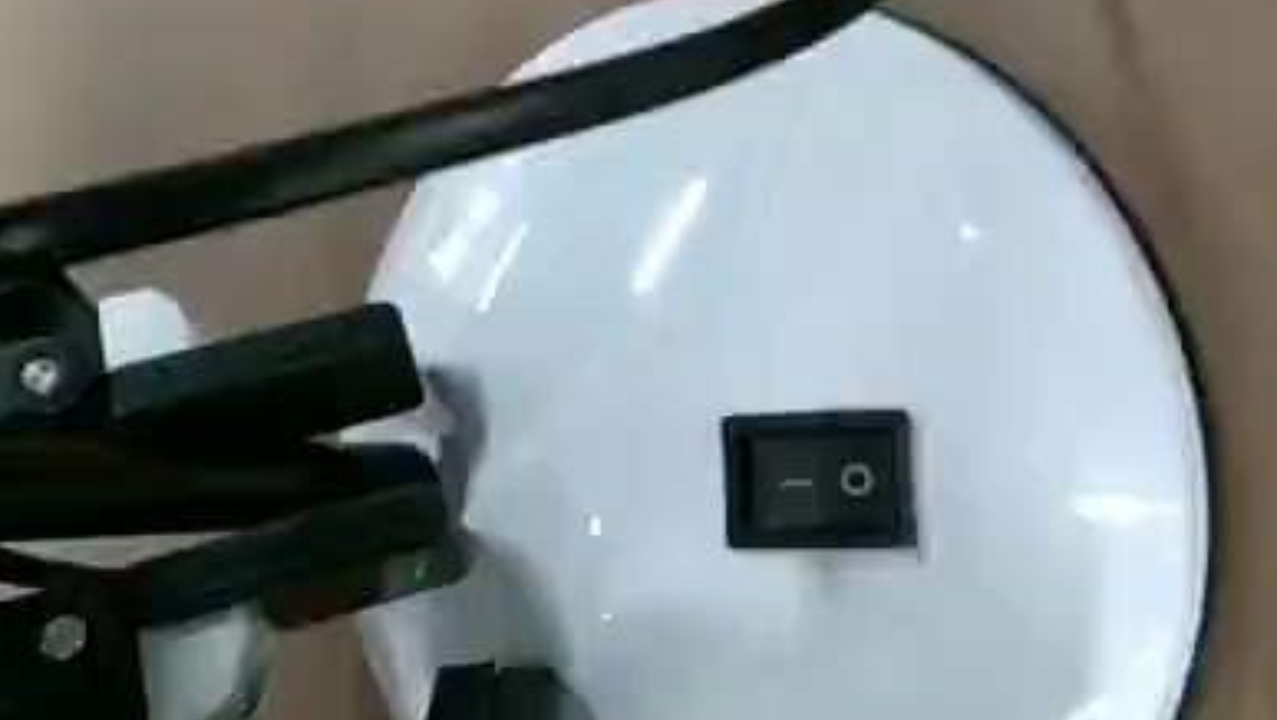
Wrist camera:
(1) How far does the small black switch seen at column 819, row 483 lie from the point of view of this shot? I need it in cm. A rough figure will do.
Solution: About 16 cm.
